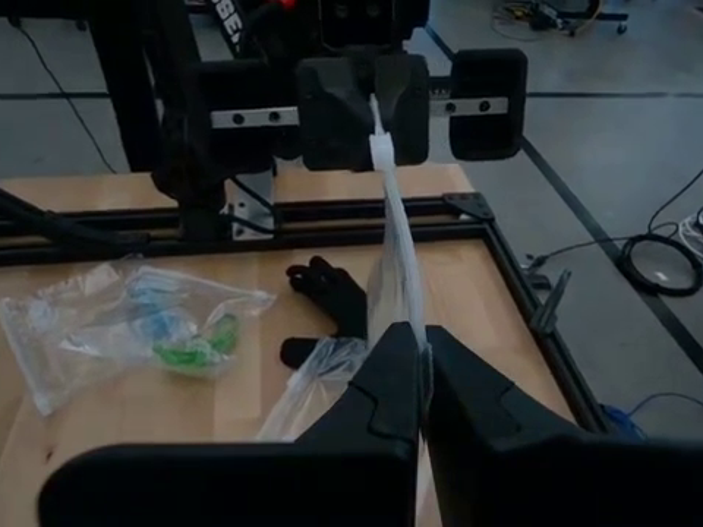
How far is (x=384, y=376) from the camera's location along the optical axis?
77 millimetres

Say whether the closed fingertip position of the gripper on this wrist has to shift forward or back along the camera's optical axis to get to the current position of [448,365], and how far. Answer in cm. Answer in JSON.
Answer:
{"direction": "back", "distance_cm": 2.7}

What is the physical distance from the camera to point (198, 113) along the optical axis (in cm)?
26.6

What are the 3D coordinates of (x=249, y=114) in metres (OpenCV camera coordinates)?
(-0.056, -0.083, 0.267)

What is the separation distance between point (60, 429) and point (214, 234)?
0.847 ft

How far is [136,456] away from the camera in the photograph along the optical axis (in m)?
0.037

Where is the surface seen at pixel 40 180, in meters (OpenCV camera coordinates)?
(-0.435, -0.116, 0.679)

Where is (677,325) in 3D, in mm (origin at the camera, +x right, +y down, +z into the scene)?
(1067, 204, 1508)

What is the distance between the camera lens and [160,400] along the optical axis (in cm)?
45.2

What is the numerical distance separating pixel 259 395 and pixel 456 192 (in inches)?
16.80

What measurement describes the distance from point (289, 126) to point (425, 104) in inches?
3.11

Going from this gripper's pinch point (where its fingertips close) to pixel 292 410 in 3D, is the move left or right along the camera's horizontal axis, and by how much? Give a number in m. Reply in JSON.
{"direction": "left", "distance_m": 0.070}

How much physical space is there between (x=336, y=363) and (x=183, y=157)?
26.3 centimetres

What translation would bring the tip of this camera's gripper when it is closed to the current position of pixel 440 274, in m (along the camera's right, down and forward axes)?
(0.096, -0.005, 0.484)

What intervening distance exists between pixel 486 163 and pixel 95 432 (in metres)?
2.022

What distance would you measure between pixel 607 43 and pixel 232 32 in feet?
12.900

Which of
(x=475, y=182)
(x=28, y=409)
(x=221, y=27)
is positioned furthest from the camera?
(x=475, y=182)

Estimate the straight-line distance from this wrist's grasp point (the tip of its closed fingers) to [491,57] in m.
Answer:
0.218

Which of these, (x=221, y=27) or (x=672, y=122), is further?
(x=672, y=122)

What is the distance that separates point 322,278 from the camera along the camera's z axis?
21.44 inches

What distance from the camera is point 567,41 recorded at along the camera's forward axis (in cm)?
342.7

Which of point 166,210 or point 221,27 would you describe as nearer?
point 221,27

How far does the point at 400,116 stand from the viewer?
0.801 ft

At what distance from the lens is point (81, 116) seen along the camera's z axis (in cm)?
229.5

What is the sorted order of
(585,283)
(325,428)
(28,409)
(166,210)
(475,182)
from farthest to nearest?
(475,182), (585,283), (166,210), (28,409), (325,428)

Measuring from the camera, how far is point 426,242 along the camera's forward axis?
635mm

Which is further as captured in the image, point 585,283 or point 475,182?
point 475,182
